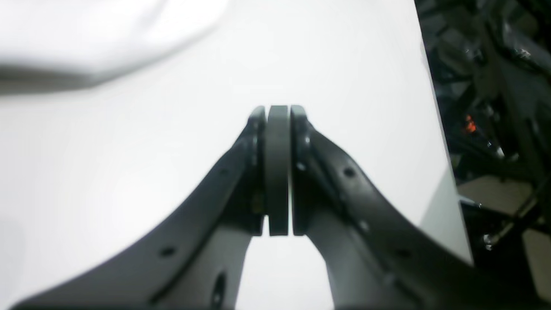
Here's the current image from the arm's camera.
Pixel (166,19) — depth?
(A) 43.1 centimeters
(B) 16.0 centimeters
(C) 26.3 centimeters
(C) 26.3 centimeters

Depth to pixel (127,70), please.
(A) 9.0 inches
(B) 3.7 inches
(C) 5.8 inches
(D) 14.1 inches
(A) 9.0 inches

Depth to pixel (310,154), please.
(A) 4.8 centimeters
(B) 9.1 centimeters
(B) 9.1 centimeters

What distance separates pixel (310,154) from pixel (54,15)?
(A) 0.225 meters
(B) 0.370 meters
(A) 0.225 meters

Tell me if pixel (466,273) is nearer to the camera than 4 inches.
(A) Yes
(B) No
(A) Yes

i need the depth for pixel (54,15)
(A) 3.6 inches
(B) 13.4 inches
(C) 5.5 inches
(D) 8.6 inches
(D) 8.6 inches

